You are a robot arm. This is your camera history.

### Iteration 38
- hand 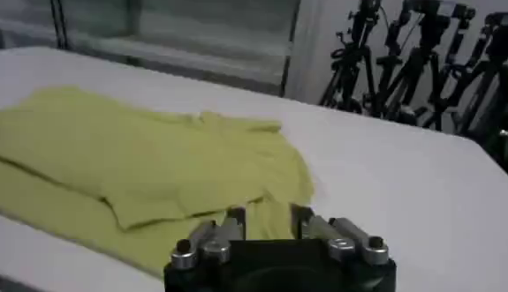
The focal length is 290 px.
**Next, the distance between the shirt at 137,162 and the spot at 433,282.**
370mm

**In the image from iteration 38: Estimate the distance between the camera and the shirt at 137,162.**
396mm

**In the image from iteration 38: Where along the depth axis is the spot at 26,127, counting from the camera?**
440mm


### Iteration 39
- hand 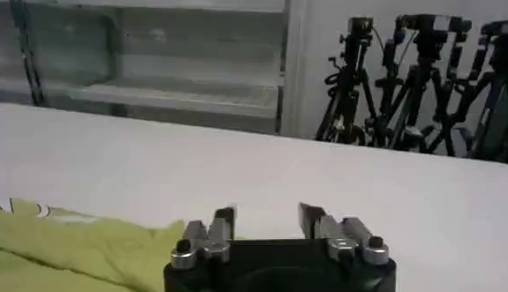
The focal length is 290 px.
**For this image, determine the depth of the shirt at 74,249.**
287mm

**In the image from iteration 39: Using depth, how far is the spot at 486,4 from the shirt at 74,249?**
1757mm


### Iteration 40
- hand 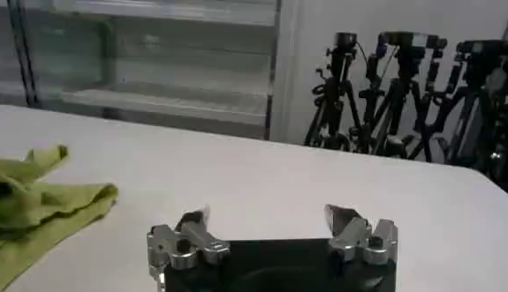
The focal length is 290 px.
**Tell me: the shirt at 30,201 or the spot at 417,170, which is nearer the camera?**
The shirt at 30,201

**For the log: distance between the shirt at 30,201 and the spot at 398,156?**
1272mm


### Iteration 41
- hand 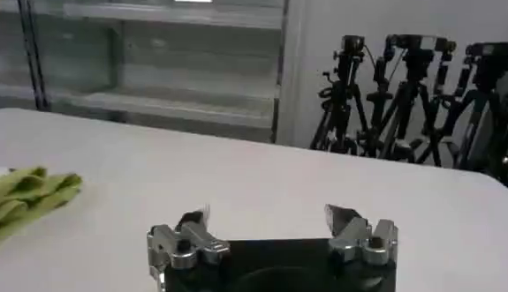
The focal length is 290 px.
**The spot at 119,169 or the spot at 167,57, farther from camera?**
The spot at 167,57

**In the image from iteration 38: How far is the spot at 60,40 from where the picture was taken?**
1246mm


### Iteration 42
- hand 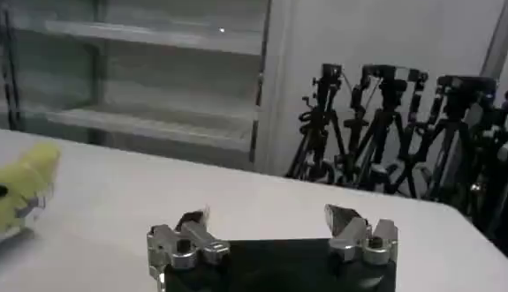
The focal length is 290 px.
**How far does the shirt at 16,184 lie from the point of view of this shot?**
301mm

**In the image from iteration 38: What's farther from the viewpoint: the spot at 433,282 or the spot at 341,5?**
The spot at 341,5

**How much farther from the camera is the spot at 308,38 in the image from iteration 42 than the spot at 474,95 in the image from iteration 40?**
410mm

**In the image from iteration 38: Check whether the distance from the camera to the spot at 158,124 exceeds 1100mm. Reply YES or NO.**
NO

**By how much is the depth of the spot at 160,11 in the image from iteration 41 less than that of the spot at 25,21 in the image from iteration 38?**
352mm

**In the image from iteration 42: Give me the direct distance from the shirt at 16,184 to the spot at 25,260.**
103mm

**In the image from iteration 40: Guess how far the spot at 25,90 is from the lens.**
1181mm

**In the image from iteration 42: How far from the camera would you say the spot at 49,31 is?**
1221mm

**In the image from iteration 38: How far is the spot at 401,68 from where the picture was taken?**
1191mm

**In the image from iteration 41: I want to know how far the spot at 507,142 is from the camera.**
1021mm

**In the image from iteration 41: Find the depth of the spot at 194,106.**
1256mm

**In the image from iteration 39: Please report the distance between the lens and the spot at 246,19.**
1325mm

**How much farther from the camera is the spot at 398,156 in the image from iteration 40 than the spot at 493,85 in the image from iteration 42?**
238mm

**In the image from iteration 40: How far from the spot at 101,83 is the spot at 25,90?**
378mm

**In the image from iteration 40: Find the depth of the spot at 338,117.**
1094mm

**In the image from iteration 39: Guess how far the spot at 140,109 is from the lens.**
1573mm

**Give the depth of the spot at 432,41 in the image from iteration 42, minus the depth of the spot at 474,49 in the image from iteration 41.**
315mm

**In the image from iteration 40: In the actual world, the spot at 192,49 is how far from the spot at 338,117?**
809mm

